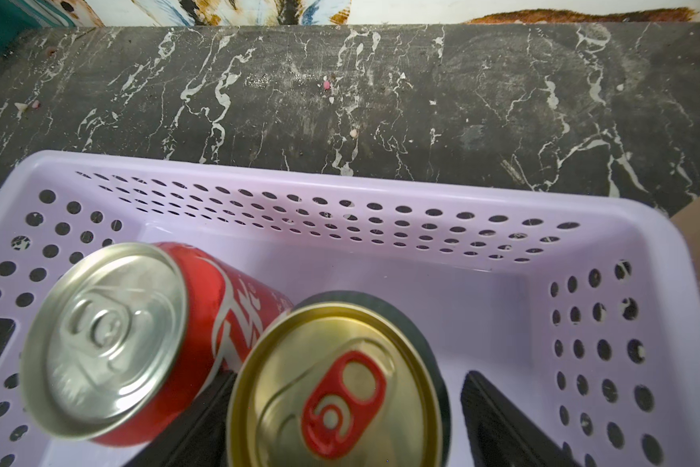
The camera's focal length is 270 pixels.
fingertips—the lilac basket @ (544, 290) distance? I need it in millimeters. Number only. 134
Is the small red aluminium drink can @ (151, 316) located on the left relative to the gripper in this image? Yep
